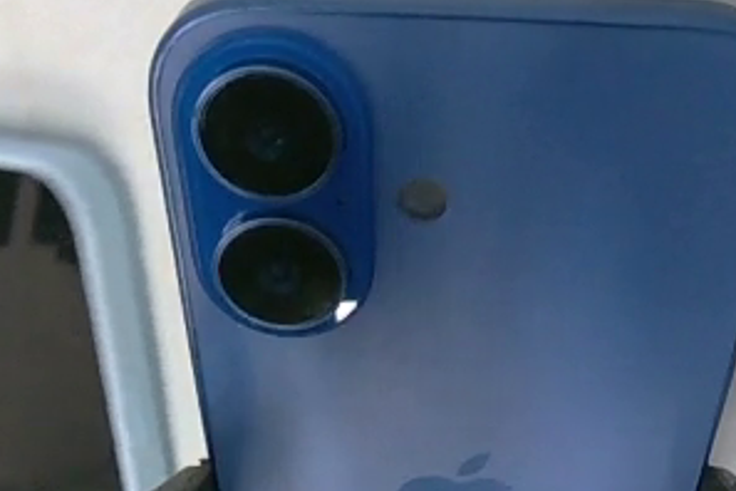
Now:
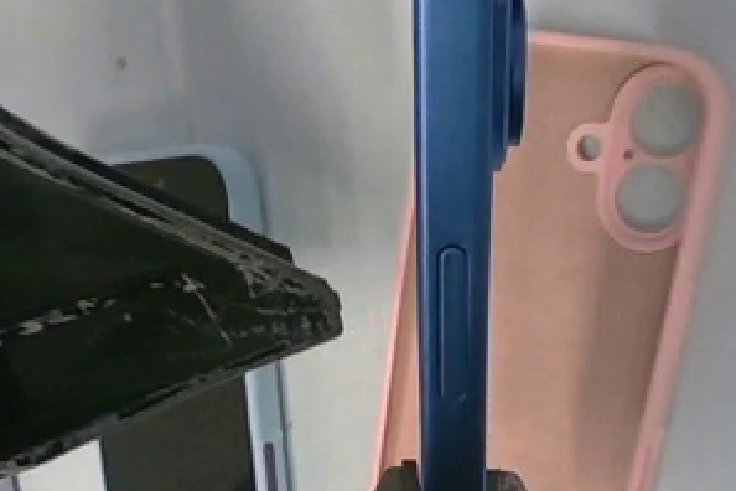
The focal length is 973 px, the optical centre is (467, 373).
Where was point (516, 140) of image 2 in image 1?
moved
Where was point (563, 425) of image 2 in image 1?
out of view
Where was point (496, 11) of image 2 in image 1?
moved
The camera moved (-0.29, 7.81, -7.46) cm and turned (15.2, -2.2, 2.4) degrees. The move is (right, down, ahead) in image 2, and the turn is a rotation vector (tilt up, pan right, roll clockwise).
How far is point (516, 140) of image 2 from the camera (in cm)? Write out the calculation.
Same point in image 1: it moved, so can't triangulate
Depth ~ 10.8 cm
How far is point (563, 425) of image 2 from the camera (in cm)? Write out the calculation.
Same point in image 1: out of view, so can't triangulate
Depth ~ 24.9 cm
